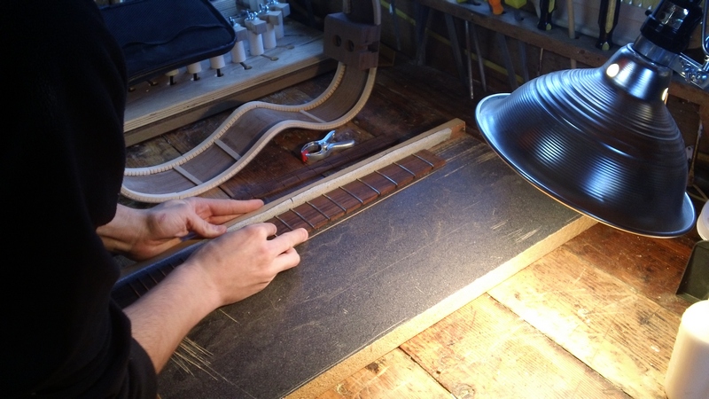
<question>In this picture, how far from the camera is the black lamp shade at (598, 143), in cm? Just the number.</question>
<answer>108.3</answer>
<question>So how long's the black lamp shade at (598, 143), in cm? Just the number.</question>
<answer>26.0</answer>
